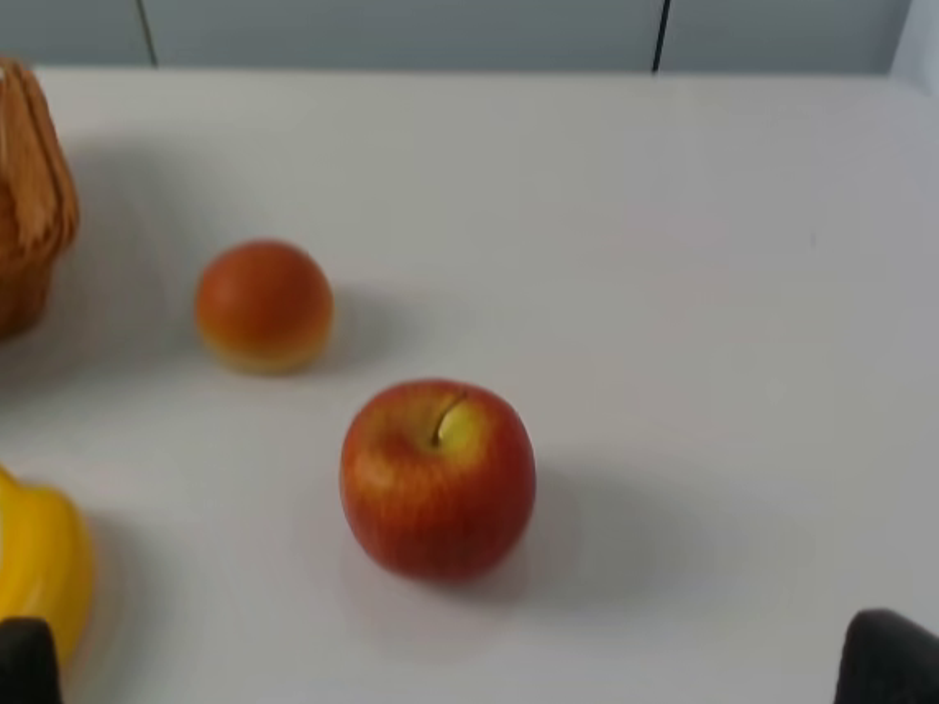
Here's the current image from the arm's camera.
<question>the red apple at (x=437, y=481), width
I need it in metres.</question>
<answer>approximately 0.074 metres</answer>
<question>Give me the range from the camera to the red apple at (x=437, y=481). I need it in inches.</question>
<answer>approximately 14.4 inches</answer>
